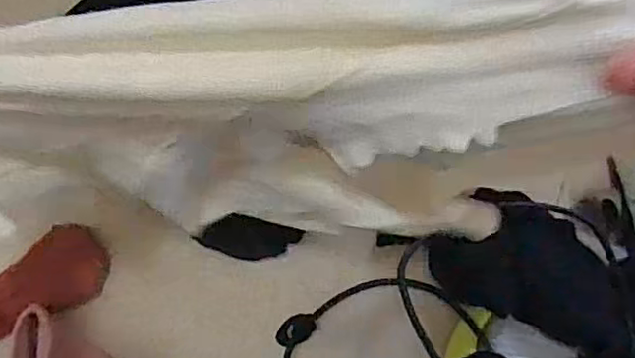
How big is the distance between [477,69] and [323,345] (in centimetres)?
33.0

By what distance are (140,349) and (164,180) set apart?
25.9 centimetres

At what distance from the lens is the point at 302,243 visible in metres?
0.460

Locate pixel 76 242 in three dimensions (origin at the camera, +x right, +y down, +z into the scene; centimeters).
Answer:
(-17.3, 4.5, 45.0)

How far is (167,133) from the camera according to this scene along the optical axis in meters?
0.236

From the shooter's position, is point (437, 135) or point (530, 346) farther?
point (530, 346)

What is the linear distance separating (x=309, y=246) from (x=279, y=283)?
35 mm

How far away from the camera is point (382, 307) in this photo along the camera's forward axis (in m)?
0.488

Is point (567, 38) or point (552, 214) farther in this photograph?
point (552, 214)

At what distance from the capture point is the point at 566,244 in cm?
44.2

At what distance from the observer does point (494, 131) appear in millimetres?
211

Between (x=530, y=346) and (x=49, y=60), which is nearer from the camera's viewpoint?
(x=49, y=60)

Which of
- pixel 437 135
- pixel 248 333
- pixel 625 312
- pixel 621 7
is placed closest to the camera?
pixel 621 7

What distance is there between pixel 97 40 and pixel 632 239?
39.4 centimetres

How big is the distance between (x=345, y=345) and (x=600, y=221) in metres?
0.207

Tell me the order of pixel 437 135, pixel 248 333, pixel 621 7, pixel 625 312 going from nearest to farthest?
pixel 621 7 < pixel 437 135 < pixel 625 312 < pixel 248 333

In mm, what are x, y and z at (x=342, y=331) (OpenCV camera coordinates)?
(19, 117, 486)

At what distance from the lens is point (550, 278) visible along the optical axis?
0.443 meters

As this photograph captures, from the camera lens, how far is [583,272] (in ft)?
1.436

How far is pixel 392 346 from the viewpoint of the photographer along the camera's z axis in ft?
1.598

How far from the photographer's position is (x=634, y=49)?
18.9 cm

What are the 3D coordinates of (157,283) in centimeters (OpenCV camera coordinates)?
(-11.8, 7.7, 46.5)

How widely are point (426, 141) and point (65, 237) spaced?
0.321 m
